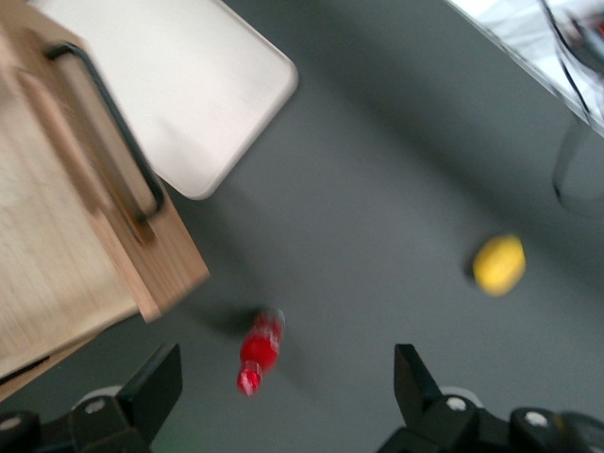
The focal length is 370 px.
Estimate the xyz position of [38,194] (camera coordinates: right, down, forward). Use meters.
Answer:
(-0.274, -0.033, 0.368)

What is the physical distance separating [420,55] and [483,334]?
1.549 ft

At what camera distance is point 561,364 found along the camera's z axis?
0.62m

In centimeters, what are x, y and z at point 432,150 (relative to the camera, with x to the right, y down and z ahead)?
(20.2, -12.3, 58.1)

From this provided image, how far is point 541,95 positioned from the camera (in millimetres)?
568

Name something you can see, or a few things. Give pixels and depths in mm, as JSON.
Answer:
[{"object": "red bottle", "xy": [259, 348], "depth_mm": 488}]

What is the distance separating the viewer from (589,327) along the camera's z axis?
0.61m

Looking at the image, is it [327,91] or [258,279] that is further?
[258,279]

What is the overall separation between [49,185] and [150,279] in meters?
0.19

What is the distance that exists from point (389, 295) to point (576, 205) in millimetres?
338

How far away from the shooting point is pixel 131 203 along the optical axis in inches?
11.03

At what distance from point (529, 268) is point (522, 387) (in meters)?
0.21

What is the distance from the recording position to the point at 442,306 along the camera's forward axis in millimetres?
612

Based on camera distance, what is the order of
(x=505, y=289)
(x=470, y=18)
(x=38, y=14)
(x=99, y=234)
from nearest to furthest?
(x=99, y=234)
(x=38, y=14)
(x=470, y=18)
(x=505, y=289)

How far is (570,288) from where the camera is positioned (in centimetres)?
60.6

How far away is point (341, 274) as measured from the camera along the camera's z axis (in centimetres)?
60.8

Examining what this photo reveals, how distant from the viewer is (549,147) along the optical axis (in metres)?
0.58

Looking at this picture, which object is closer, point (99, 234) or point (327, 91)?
point (99, 234)
